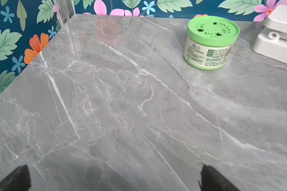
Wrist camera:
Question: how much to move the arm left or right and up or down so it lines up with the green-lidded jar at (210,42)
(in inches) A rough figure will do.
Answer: right: 5 in, then up: 1 in

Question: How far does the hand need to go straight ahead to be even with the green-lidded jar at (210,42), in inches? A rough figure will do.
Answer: 7 in

